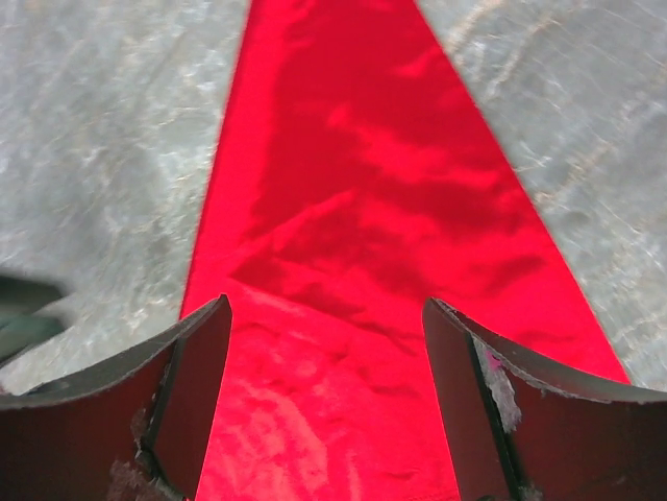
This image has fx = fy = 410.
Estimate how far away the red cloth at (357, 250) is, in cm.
29.6
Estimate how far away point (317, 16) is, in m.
0.280
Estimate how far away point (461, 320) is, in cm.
11.7
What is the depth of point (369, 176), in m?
0.275
